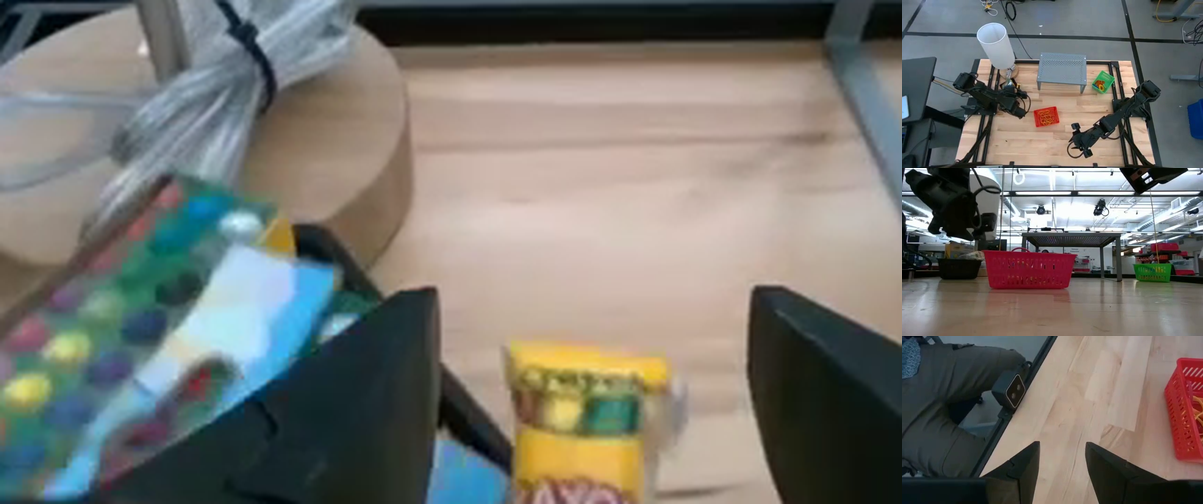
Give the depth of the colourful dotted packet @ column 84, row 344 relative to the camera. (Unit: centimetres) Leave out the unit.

13.0

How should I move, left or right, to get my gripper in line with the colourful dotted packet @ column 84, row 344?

left

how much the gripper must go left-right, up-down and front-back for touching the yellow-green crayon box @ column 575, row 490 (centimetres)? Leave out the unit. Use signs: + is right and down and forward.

(-0.2, 3.4, 1.3)

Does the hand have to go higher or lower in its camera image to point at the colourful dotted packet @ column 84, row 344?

down

